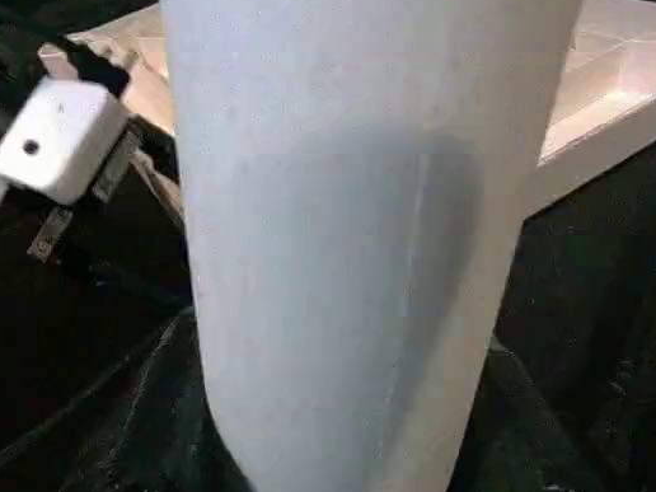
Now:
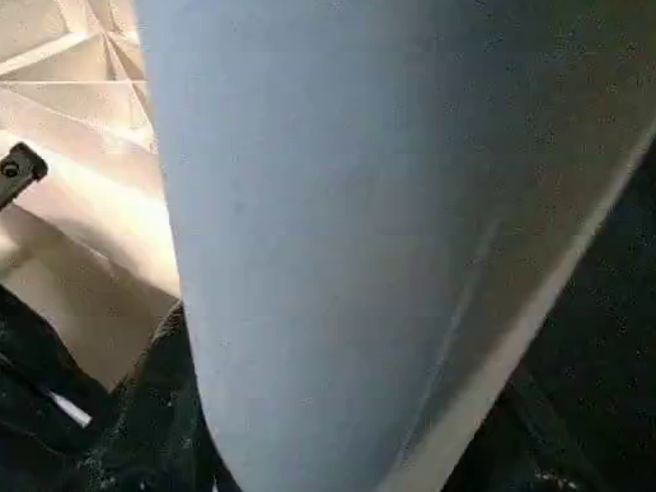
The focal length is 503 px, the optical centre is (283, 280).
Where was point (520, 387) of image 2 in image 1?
on the gripper
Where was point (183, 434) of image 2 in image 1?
on the gripper
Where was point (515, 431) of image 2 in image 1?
on the gripper
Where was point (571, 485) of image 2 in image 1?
on the gripper
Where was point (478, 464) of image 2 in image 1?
on the gripper
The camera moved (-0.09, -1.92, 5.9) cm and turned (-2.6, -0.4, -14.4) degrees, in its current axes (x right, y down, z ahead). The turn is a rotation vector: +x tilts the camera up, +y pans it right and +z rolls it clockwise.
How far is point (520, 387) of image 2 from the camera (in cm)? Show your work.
Same point in image 1: it moves with the camera, so can't triangulate
Depth by eye ≈ 7.4 cm
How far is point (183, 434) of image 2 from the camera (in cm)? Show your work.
Same point in image 1: it moves with the camera, so can't triangulate
Depth by eye ≈ 6.5 cm
